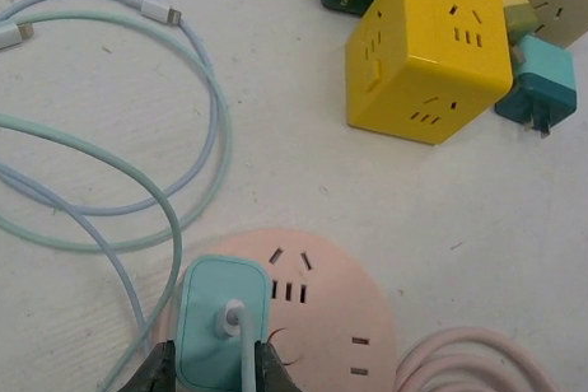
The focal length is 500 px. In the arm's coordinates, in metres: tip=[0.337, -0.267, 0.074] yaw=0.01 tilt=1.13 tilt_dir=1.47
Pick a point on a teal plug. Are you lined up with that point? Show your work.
Teal plug: at (217, 279)
Where the gripper would land if it went straight down: (218, 351)
Offset right in the picture ≈ -0.001 m
Offset up in the picture ≈ 0.021 m
Picture right, in the arm's axes = (cos(yaw), sin(yaw)) = (cos(0.01), sin(0.01)) = (1.000, 0.010)
Picture up, in the arm's axes = (-sin(yaw), cos(yaw)) = (-0.010, 1.000)
Move = offset right × picture right + offset up × picture up = -0.001 × (1.000, 0.010) + 0.021 × (-0.010, 1.000) = (-0.001, 0.021) m
New position = tip + move = (0.337, -0.267) + (-0.001, 0.021) = (0.336, -0.246) m
Distance to move = √((-0.001)² + 0.021²) = 0.021 m
Lined up (within 0.02 m)? 0.021 ≥ 0.02, so no
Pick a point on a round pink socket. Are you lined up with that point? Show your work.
Round pink socket: at (332, 336)
Where the gripper would land if it went straight down: (218, 351)
Offset right in the picture ≈ 0.057 m
Offset up in the picture ≈ 0.012 m
Picture right, in the arm's axes = (cos(yaw), sin(yaw)) = (cos(0.01), sin(0.01)) = (1.000, 0.010)
Picture up, in the arm's axes = (-sin(yaw), cos(yaw)) = (-0.010, 1.000)
Move = offset right × picture right + offset up × picture up = 0.057 × (1.000, 0.010) + 0.012 × (-0.010, 1.000) = (0.057, 0.013) m
New position = tip + move = (0.337, -0.267) + (0.057, 0.013) = (0.394, -0.254) m
Distance to move = √(0.057² + 0.013²) = 0.058 m
Lined up (within 0.02 m)? 0.058 ≥ 0.02, so no
